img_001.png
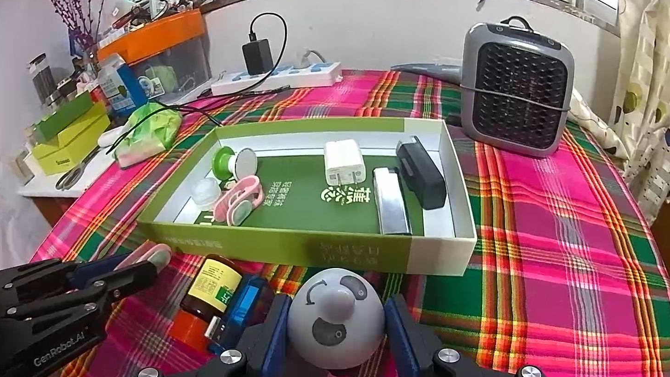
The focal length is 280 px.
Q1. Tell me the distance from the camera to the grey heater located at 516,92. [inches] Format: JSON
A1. {"estimate_in": 8.0}

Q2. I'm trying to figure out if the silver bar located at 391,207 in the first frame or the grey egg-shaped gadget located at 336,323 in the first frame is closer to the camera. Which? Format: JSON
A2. {"estimate": "grey egg-shaped gadget"}

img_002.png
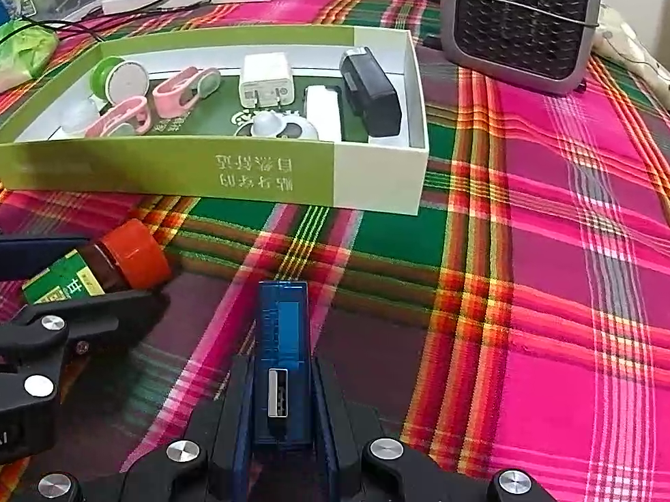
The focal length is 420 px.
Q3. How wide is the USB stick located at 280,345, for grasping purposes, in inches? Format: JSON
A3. {"estimate_in": 0.6}

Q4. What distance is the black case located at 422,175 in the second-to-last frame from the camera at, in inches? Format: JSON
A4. {"estimate_in": 7.7}

